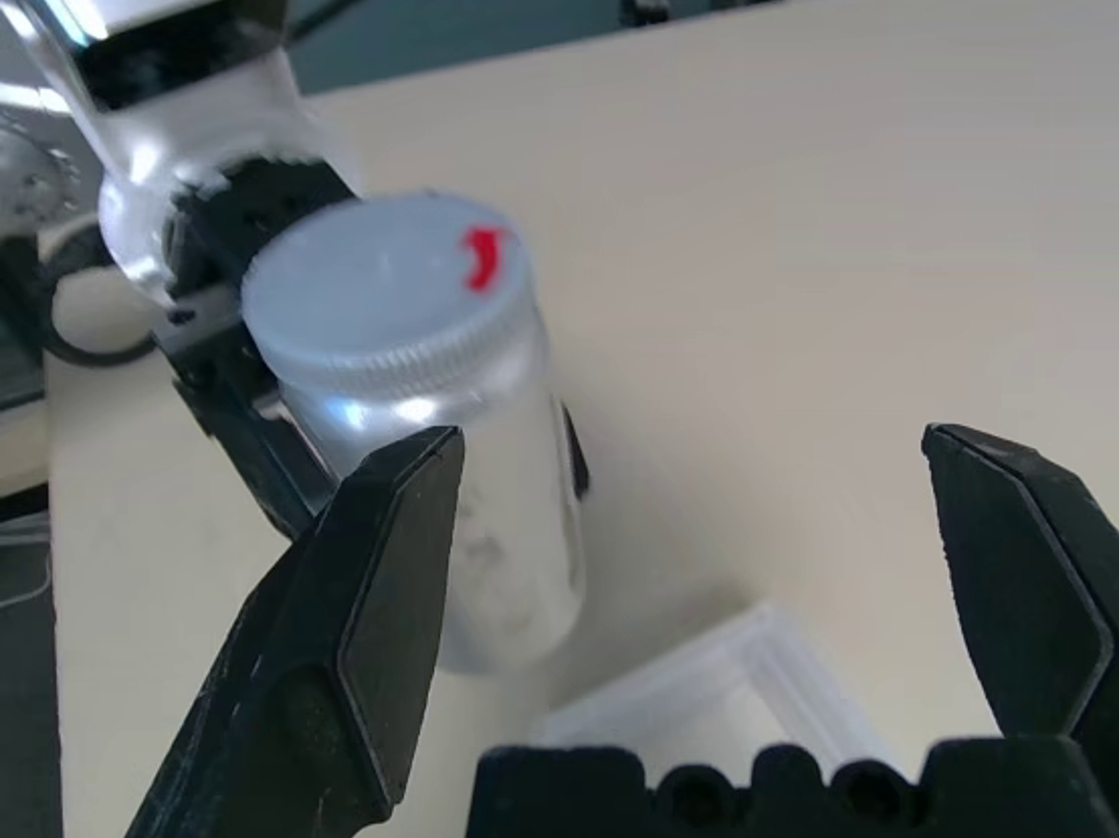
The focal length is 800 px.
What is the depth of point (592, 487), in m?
0.382
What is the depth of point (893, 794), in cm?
6.2
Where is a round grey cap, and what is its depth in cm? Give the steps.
Pixel: (384, 297)
Edge pixels: (243, 313), (532, 280)
Apparent size = √((532 − 243)² + (313 − 280)²) = 291 px
Actual size ≈ 5.0 cm
Depth = focal length × actual size / apparent size = 800 × 5.0 / 291 = 13.7 cm
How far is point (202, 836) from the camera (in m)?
0.061
